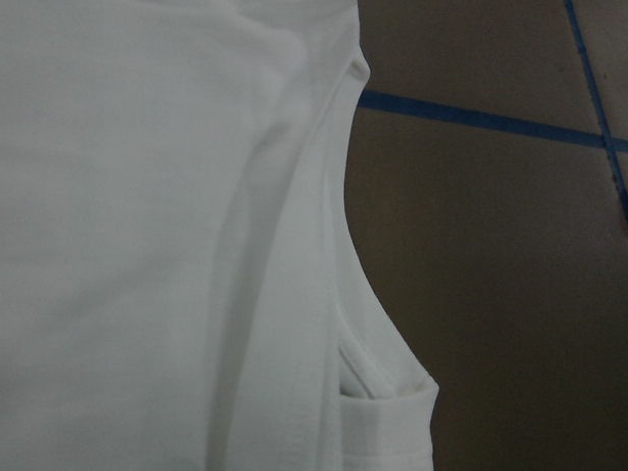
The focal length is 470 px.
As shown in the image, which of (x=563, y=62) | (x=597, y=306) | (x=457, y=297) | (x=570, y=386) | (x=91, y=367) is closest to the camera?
(x=91, y=367)

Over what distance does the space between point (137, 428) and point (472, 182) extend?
19.4 cm

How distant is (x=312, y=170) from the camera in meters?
0.188

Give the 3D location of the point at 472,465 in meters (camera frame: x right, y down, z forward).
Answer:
(0.067, 0.098, 0.200)

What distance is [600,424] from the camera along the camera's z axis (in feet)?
0.809

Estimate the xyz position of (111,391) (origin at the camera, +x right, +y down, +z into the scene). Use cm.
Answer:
(-5.9, 4.5, 13.7)

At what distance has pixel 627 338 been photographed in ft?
0.913

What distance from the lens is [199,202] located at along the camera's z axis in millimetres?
165

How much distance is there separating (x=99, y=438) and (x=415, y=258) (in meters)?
0.142

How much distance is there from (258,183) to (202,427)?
86 mm

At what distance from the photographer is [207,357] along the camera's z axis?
6.05 inches

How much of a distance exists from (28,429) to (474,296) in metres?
0.185

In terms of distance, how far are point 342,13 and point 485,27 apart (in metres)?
0.126

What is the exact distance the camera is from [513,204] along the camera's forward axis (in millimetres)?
261

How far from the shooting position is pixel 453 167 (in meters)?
0.246

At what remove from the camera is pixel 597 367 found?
0.258 metres

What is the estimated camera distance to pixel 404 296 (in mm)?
206

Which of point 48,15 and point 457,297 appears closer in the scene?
point 48,15

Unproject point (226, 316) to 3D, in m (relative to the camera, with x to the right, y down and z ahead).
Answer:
(-0.029, 0.027, 0.160)

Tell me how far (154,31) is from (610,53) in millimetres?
361

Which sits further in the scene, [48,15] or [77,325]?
[48,15]

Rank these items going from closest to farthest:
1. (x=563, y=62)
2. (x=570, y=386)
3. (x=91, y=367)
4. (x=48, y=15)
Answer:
1. (x=91, y=367)
2. (x=48, y=15)
3. (x=570, y=386)
4. (x=563, y=62)

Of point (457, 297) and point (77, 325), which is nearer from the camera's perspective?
point (77, 325)
